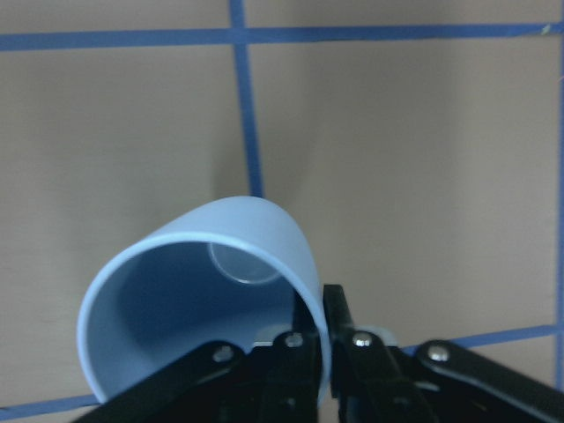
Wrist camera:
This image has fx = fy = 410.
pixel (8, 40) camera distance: 10 inches
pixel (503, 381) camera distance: 4 inches
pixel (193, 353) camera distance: 4 inches
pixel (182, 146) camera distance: 11 inches
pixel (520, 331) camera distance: 13 inches
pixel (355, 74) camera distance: 11 inches
